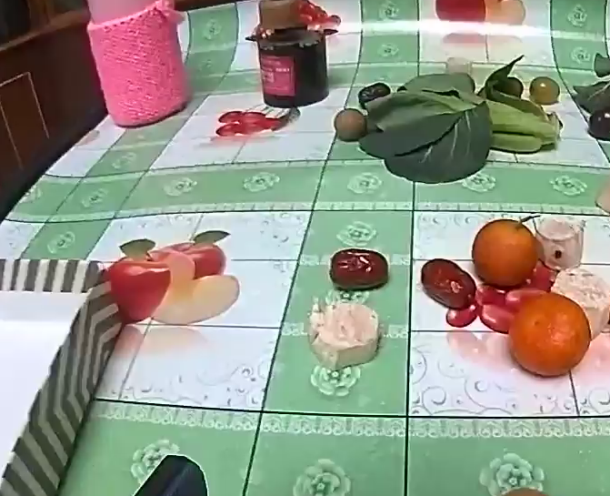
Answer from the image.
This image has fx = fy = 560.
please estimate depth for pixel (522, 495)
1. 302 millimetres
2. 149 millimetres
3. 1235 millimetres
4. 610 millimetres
2
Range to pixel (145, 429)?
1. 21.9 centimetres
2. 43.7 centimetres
1
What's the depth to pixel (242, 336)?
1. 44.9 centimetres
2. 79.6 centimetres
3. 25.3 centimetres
3
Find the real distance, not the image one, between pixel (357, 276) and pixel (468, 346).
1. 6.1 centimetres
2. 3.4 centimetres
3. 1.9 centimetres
1
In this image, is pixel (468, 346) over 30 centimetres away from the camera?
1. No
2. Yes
1
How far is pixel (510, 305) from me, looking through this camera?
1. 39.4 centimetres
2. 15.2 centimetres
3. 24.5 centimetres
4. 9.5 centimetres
3
